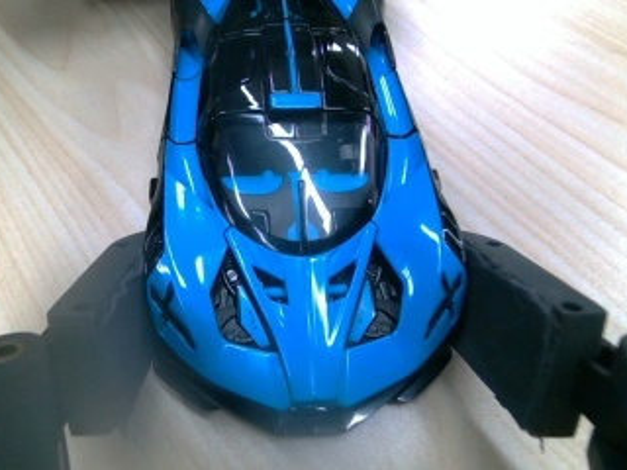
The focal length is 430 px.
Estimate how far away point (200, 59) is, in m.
0.099
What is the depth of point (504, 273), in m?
0.072
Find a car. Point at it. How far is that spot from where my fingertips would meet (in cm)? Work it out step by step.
Where the fingertips would meet: at (297, 259), depth ≈ 11.2 cm
Car: at (302, 243), depth ≈ 7.7 cm
Ahead = object depth − fingertip depth = 7.7 − 11.2 = -3.5 cm
Right of the fingertips ≈ -0.2 cm
Down from the fingertips ≈ -0.5 cm
Total distance = √(ahead² + right² + down²) = √((-3.5)² + (-0.2)² + (-0.5)²) = 3.5 cm
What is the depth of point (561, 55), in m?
0.154
